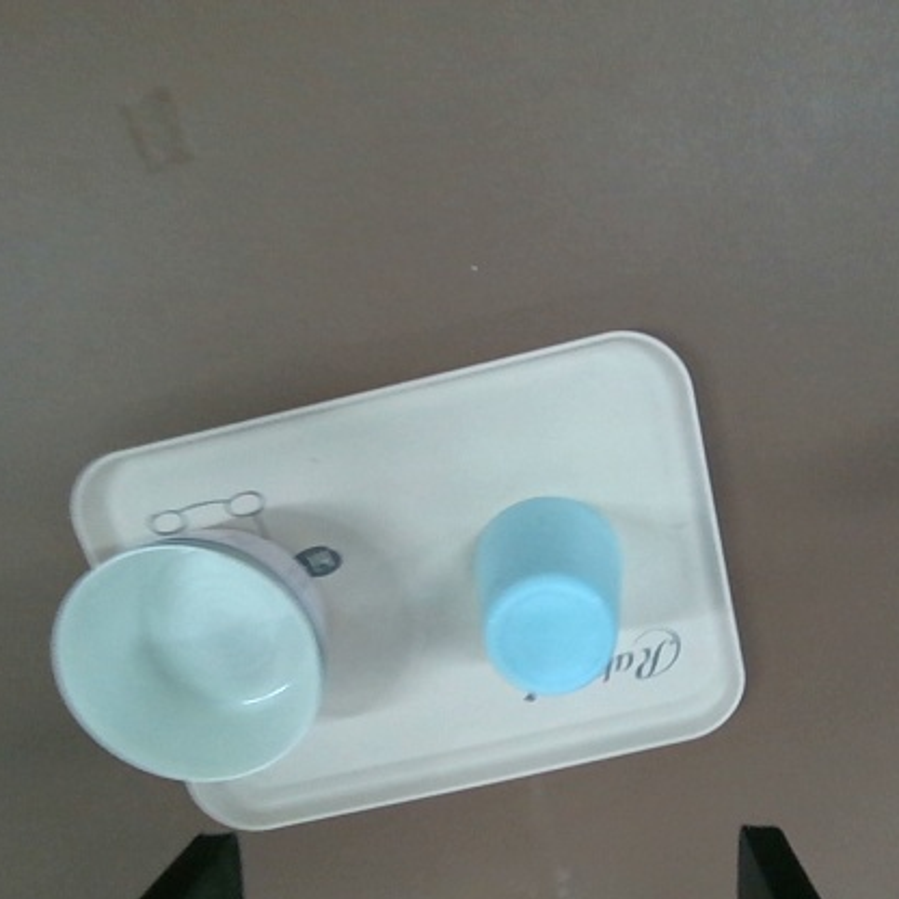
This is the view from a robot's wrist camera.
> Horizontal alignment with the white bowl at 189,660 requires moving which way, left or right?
Left
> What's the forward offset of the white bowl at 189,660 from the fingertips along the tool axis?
10.0 inches
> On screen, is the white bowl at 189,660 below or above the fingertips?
Above
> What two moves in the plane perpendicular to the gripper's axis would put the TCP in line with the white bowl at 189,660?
6.7 inches left and 1.0 inches down
